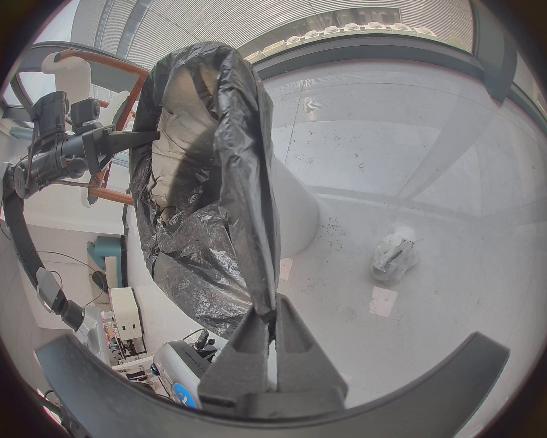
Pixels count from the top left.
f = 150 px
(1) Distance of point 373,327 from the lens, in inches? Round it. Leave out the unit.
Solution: 9
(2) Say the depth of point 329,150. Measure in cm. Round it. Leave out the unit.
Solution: 32
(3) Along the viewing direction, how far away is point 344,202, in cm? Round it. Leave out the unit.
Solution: 30
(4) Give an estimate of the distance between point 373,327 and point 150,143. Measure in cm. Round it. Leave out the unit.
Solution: 51
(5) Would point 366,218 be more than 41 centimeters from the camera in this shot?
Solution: nope
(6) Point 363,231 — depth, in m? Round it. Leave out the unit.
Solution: 0.27
